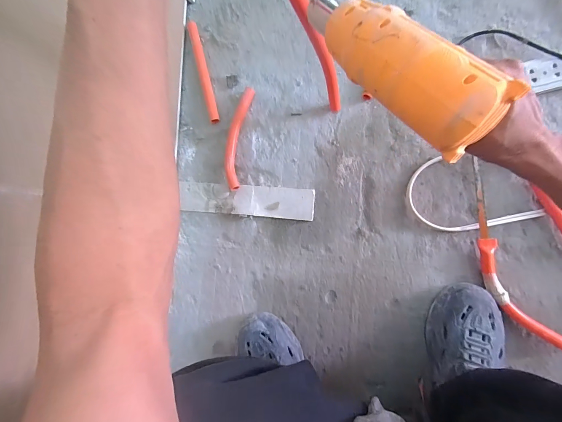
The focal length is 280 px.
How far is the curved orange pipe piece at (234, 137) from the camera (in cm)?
57.1
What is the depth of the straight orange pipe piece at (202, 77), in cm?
58.7
